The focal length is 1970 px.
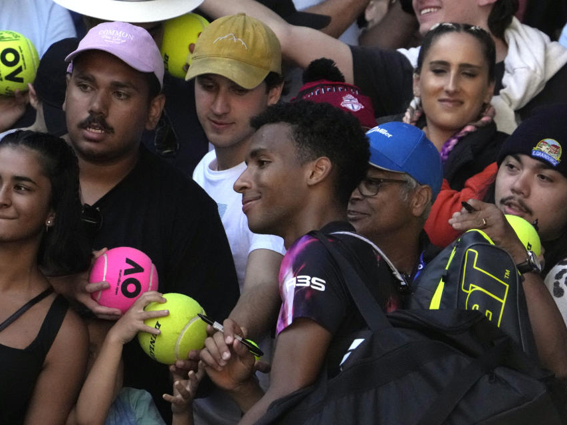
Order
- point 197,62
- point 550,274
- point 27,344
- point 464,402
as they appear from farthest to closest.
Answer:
point 197,62, point 550,274, point 27,344, point 464,402

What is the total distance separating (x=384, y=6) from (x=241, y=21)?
3.60m

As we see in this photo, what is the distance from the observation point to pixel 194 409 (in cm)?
888

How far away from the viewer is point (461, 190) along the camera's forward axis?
33.3 ft

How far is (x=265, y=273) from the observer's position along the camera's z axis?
884cm

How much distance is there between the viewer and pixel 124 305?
315 inches

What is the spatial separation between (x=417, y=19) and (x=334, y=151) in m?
5.72

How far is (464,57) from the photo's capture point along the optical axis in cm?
1093

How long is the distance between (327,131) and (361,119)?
2.63 m

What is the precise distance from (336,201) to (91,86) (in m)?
2.12

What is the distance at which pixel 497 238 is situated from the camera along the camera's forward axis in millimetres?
7768

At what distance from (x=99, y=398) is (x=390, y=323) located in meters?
1.86

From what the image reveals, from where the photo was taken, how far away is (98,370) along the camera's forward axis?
771 cm

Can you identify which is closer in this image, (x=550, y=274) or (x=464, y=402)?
(x=464, y=402)

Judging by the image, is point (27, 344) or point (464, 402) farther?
point (27, 344)

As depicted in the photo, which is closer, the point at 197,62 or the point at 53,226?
the point at 53,226

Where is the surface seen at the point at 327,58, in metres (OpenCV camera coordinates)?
(0.26, -0.90, 11.52)

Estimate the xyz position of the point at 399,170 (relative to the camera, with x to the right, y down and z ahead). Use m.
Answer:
(0.52, -0.19, 8.83)

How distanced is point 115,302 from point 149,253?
2.32 ft

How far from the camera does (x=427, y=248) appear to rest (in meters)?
8.86

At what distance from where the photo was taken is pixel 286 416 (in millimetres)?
5977

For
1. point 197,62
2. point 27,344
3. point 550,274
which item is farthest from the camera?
point 197,62

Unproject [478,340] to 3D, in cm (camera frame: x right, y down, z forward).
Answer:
(61, 40, 614)
